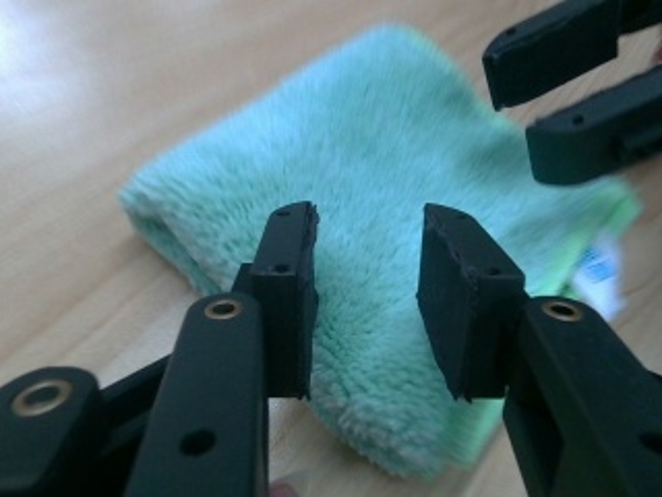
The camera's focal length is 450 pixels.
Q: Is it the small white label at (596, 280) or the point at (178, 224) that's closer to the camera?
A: the point at (178, 224)
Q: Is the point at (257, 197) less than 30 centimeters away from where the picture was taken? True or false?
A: true
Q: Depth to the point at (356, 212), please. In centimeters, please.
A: around 14 centimeters
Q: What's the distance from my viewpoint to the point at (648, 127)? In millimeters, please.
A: around 108 millimeters
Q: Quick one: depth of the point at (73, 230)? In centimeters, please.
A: around 15 centimeters
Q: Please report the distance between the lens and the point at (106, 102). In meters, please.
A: around 0.18 meters
